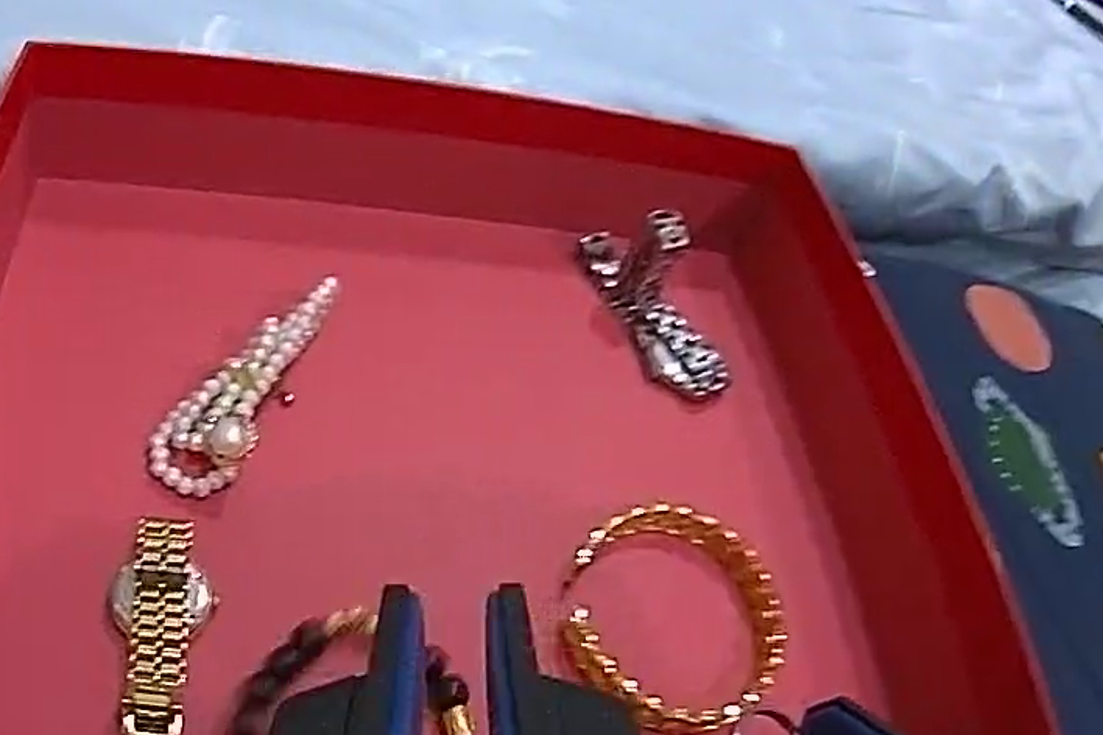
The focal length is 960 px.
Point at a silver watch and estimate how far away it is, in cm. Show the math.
Position in the image: (653, 318)
Edges: (631, 240), (685, 401)
Span in pixels = sqrt((685 - 631)^2 + (401 - 240)^2) = 170 px
Real span: about 5.0 cm
Depth = focal length * real span / span in pixels = 960 * 5.0 / 170 = 28.2 cm
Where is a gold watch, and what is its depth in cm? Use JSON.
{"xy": [156, 676], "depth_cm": 17.9}
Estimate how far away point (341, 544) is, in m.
0.217
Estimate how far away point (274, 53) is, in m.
0.273
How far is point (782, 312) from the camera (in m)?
0.290
